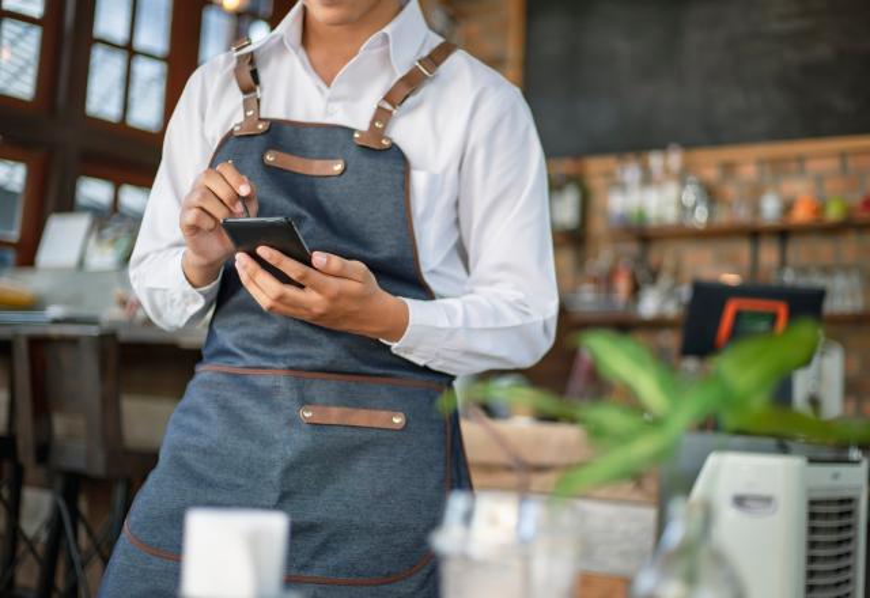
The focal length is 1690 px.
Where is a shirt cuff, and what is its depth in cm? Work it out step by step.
Location: (420, 332)
Opposite edges: (411, 360), (431, 301)
Size in the image = √((431 - 411)² + (360 - 301)²) = 62 px
Real size ≈ 8.6 cm
Distance = focal length · real size / size in the image = 1690 · 8.6 / 62 = 234.4 cm
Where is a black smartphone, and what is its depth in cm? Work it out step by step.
Location: (269, 238)
Opposite edges: (223, 220), (310, 260)
Size in the image = √((310 - 223)² + (260 - 220)²) = 96 px
Real size ≈ 12.3 cm
Distance = focal length · real size / size in the image = 1690 · 12.3 / 96 = 216.5 cm
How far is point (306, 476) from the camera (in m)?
2.28
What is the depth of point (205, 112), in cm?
255.9
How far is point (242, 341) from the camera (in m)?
2.38
